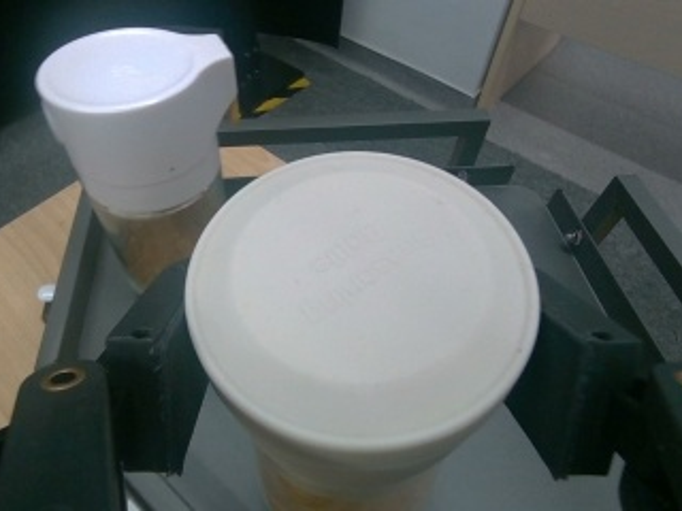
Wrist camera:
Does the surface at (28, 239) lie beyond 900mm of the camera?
no

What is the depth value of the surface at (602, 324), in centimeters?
~7.9cm

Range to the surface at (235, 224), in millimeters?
~84mm

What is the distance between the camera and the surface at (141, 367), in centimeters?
~6.9cm

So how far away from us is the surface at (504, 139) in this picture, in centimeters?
~167.6cm

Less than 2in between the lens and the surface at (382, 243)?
no

